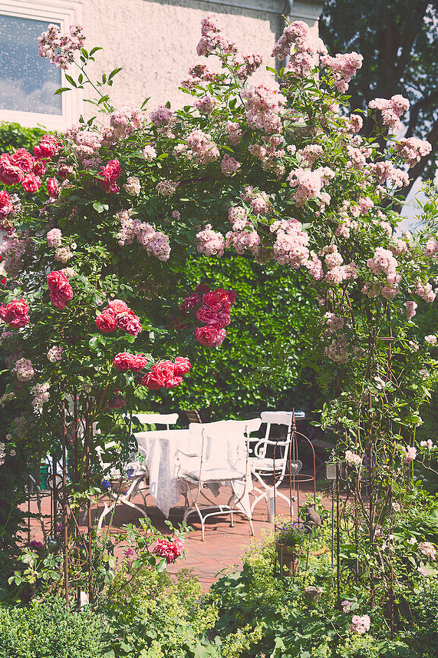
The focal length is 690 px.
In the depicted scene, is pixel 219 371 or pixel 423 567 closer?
pixel 423 567

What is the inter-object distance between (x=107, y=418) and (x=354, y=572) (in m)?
1.71

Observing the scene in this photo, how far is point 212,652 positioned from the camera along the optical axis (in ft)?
12.0

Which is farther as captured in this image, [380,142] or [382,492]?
[380,142]

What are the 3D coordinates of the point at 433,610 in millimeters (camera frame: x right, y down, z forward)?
(1014, 1333, 3194)

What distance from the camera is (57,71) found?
9320mm

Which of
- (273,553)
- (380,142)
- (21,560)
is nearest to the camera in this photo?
(21,560)

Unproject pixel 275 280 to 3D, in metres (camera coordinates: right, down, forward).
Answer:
(0.82, -0.70, 9.96)

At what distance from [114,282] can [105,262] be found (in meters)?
0.16

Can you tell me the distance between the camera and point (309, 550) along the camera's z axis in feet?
14.7

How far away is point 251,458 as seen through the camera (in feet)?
22.9

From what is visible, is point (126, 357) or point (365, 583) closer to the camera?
point (126, 357)

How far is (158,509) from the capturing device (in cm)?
721

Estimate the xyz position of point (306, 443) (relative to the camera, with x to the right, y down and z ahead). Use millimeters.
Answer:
(1231, 1610, 9593)

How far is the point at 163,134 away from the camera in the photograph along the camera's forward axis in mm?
3639

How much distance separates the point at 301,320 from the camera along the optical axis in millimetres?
10088

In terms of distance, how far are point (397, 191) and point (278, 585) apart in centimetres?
252

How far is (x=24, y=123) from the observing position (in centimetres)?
904

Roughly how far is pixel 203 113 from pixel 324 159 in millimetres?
675

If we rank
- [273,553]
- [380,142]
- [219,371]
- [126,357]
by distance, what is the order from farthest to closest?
[380,142] → [219,371] → [273,553] → [126,357]

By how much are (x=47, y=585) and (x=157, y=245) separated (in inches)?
73.7

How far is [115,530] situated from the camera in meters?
6.34

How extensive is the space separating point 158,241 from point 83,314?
0.51m
